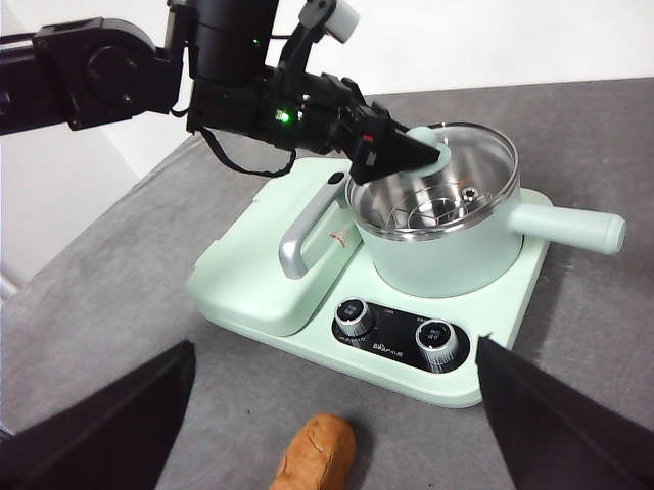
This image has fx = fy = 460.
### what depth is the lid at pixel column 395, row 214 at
Close to 0.452 metres.

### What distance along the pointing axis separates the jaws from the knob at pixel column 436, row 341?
That'd be 0.224 metres.

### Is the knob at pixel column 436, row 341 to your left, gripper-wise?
No

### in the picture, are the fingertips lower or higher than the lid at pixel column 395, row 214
The fingertips are lower in the picture.

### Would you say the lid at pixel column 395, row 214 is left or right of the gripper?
Right.

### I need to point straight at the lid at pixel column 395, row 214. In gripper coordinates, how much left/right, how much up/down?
To line the gripper up with the lid at pixel column 395, row 214 in its own frame, it should move 0.059 metres to the right and 0.065 metres down.

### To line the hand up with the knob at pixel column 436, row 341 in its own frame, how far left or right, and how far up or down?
Shift 0.084 metres to the right and 0.143 metres down.

